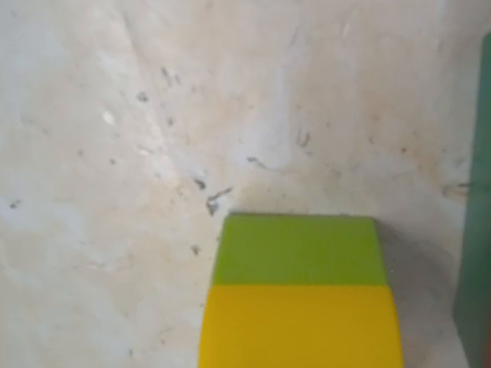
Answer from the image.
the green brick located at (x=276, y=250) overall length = 1.2in
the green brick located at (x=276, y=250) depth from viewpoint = 3.3in
